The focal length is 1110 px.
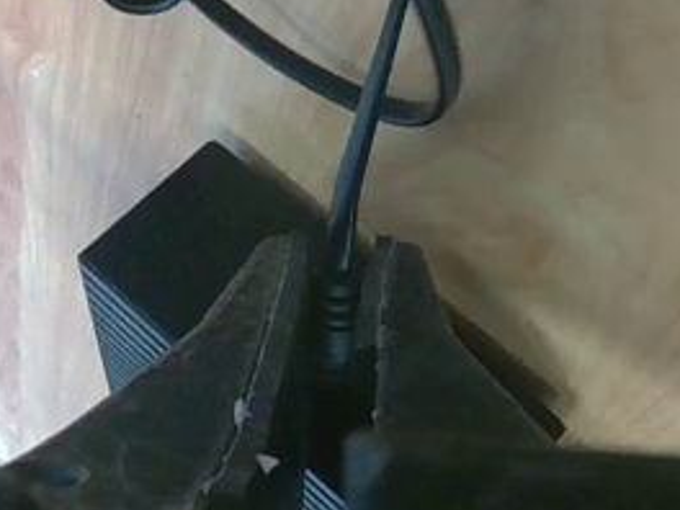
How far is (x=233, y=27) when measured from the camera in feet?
0.446

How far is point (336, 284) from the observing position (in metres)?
0.126

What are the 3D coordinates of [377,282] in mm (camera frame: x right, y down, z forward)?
(4, 3, 124)

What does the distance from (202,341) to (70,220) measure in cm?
14.7

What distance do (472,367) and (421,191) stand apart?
47mm

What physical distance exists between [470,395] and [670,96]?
0.035m

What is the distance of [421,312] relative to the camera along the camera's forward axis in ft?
0.371

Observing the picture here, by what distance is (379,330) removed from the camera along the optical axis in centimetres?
10.7

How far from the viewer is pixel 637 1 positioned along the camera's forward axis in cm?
9.9

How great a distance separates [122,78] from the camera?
183mm

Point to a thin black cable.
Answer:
[382, 37]

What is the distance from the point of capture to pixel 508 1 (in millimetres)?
110

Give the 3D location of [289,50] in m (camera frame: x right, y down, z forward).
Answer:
(-0.006, -0.026, 0.137)

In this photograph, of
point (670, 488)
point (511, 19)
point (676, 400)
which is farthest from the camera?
point (676, 400)

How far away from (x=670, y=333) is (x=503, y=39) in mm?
40

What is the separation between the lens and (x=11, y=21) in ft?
0.652

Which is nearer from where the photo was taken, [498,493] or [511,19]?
[498,493]

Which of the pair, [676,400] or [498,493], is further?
[676,400]
